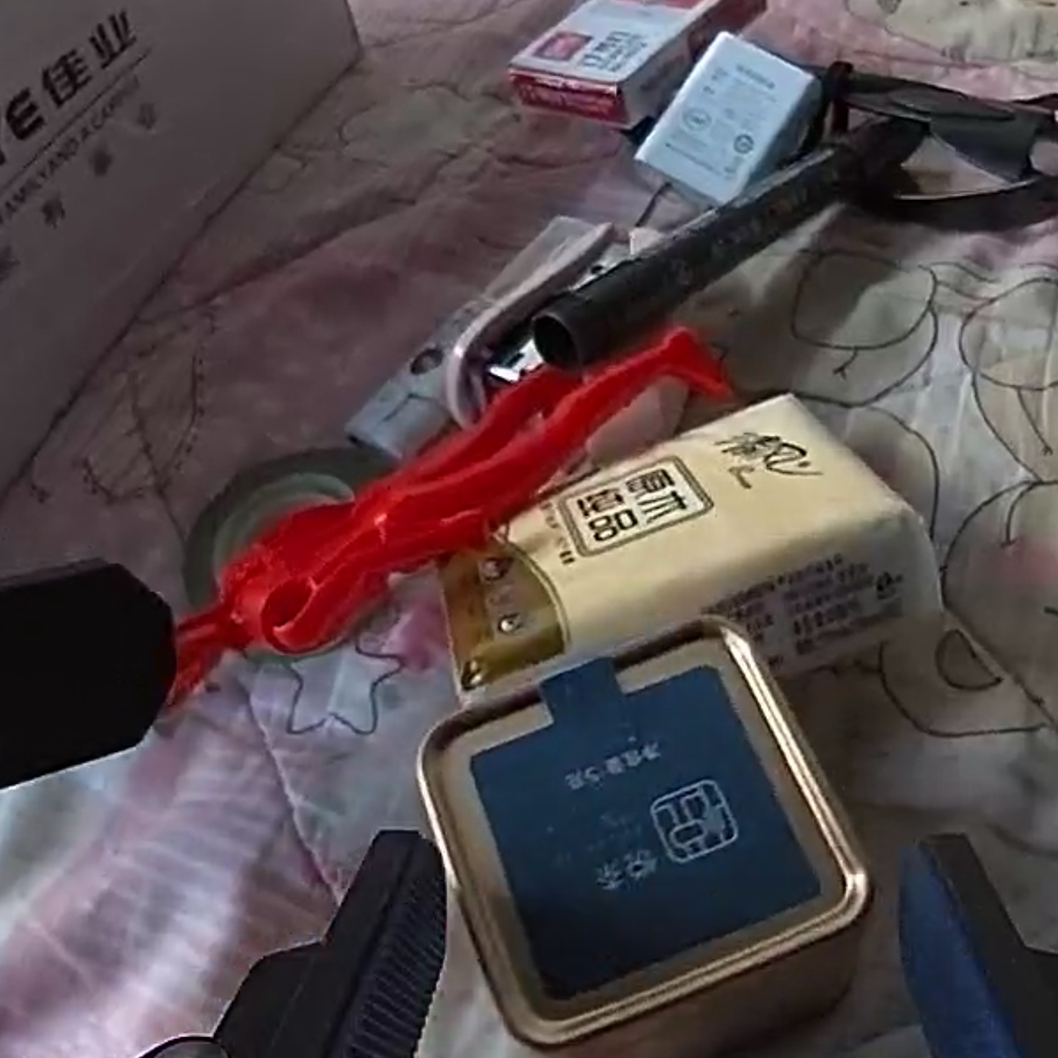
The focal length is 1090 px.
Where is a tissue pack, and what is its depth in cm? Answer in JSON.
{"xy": [710, 537], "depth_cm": 17.0}
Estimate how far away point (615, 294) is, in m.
0.21
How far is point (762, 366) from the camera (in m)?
0.24
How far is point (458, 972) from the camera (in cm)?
17.0
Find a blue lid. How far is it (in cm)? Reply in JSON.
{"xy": [649, 864], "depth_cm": 12.9}
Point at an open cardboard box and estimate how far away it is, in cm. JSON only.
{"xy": [22, 149], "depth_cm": 22.4}
